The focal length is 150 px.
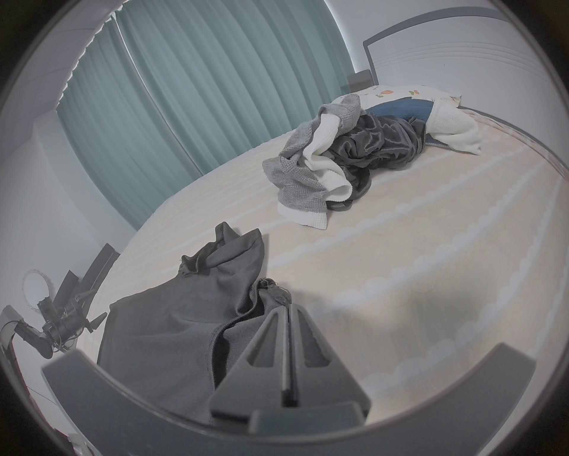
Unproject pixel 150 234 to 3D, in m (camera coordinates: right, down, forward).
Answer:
(-0.691, 0.035, 0.636)

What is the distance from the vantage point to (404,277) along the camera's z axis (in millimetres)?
119

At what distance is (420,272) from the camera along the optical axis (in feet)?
0.371

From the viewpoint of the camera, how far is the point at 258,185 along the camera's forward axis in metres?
0.412

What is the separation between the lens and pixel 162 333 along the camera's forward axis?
15.3 centimetres

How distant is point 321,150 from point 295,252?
14.4cm

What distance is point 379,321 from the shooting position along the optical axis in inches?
4.10

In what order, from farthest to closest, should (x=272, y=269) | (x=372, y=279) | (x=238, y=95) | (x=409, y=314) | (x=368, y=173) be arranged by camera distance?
(x=238, y=95) > (x=368, y=173) > (x=272, y=269) > (x=372, y=279) > (x=409, y=314)

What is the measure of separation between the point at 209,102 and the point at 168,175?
0.883 meters

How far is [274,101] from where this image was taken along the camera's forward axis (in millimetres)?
1065

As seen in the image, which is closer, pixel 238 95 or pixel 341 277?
pixel 341 277

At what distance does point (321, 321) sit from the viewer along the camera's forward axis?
125 mm

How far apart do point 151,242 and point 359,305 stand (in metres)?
0.748

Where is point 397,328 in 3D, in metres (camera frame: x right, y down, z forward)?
(0.092, 0.082, 0.093)

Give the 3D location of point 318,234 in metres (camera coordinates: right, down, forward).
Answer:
(0.046, 0.009, 0.203)

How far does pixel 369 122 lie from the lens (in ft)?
0.688

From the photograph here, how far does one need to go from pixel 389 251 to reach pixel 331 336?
0.103m

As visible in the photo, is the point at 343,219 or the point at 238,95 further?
the point at 238,95

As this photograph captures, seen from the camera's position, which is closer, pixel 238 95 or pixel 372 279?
pixel 372 279

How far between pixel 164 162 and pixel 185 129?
43.4cm

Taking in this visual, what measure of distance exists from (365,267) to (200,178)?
1282 millimetres

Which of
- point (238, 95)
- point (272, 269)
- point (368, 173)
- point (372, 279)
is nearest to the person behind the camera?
point (372, 279)

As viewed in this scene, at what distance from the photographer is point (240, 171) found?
2.103 feet
